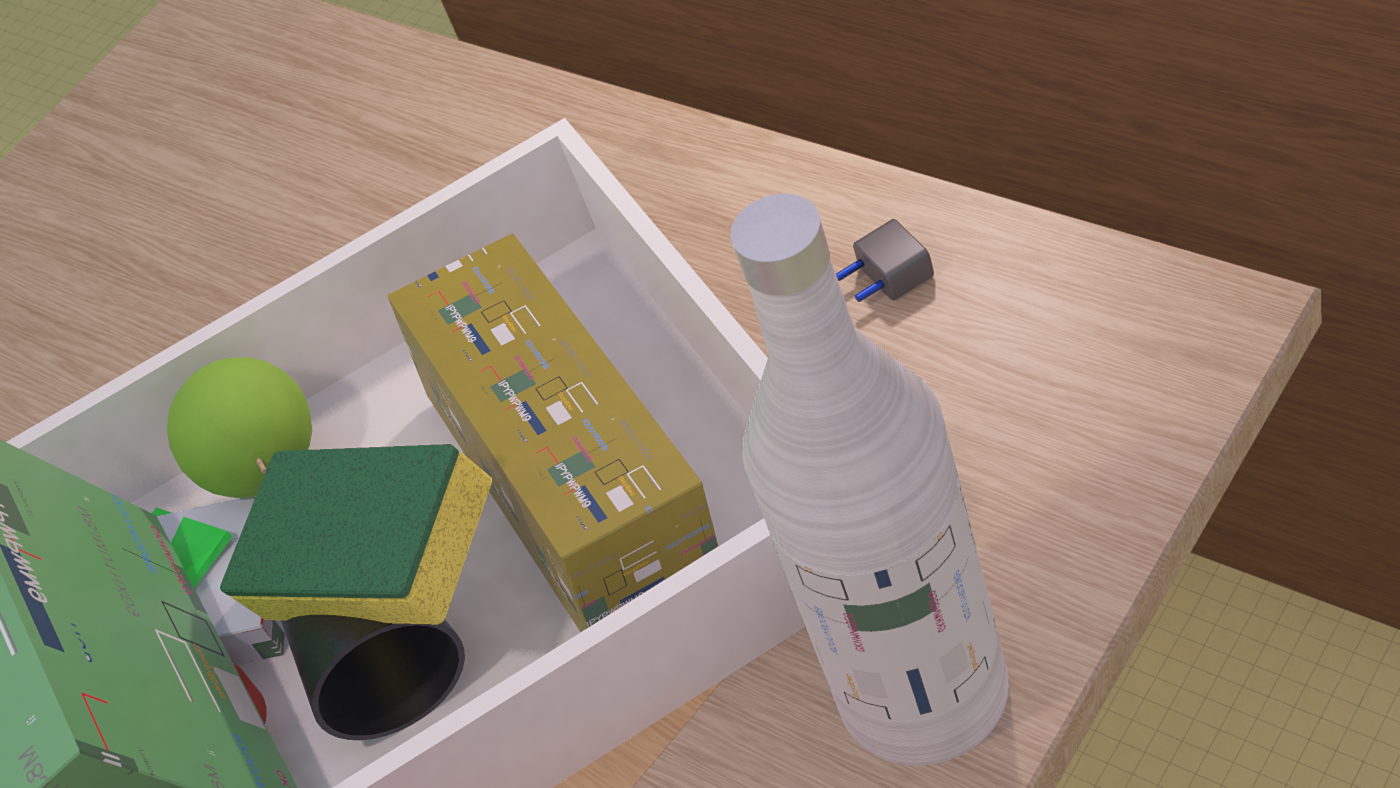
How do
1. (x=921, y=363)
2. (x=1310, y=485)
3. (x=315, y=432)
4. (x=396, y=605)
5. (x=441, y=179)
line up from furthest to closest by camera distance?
(x=1310, y=485) → (x=441, y=179) → (x=315, y=432) → (x=921, y=363) → (x=396, y=605)

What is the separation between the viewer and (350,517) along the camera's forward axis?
89.4 centimetres

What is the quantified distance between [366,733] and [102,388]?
0.239 metres

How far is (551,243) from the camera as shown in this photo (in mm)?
1106

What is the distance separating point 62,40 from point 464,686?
5.568ft

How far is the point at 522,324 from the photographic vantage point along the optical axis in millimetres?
974

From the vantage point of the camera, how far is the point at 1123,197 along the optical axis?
4.291 ft

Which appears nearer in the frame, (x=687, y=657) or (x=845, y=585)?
(x=845, y=585)

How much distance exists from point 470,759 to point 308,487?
150mm

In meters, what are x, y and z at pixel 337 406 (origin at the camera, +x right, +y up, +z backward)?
(-0.193, -0.007, -1.080)

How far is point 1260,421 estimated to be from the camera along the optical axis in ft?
3.150

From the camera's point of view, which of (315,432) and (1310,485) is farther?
(1310,485)

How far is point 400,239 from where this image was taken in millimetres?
1052

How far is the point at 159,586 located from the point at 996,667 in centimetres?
38.5

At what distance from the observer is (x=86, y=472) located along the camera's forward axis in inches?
41.16

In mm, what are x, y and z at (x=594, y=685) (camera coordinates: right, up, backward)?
(-45, -126, -874)

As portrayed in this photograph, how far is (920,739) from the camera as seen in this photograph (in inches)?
33.48
